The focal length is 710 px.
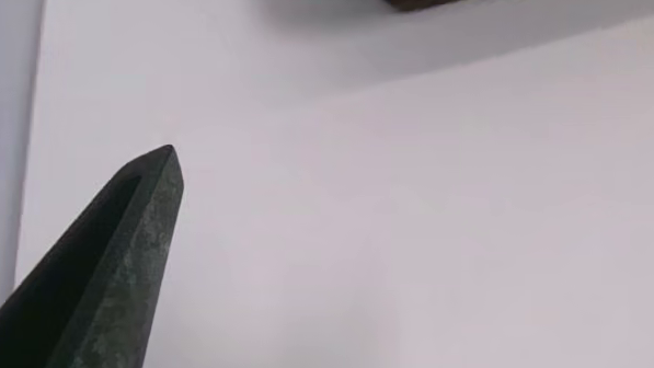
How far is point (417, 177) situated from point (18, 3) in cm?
32.9

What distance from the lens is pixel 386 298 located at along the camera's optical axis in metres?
0.37

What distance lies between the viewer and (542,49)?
0.41 m

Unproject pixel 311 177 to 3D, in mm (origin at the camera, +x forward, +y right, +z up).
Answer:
(419, -8, 3)

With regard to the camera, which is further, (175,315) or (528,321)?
(175,315)

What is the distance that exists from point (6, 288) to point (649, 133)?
390mm

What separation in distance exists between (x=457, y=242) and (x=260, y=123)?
151mm

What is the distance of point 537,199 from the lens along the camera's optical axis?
369 mm

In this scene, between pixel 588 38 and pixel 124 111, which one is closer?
pixel 588 38

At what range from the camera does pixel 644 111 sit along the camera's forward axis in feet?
1.23

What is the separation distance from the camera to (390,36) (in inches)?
17.67

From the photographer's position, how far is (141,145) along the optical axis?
469 millimetres

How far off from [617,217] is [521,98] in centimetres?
9.0

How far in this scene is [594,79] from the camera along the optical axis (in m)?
0.39

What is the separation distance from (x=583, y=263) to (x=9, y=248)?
1.139 ft

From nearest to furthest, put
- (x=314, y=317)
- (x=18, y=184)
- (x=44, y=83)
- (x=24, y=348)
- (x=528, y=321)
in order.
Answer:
1. (x=24, y=348)
2. (x=528, y=321)
3. (x=314, y=317)
4. (x=18, y=184)
5. (x=44, y=83)

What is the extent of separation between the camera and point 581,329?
33.2cm

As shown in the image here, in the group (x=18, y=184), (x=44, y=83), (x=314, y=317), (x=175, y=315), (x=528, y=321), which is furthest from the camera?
(x=44, y=83)

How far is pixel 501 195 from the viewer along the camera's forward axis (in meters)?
0.38

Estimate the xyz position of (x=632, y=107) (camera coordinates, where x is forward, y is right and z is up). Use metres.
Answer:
(0.376, 0.169, 0.042)

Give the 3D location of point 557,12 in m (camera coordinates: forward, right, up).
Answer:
(0.420, 0.141, 0.104)

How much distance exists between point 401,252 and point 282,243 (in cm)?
7.0

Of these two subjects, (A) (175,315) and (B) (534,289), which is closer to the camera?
(B) (534,289)
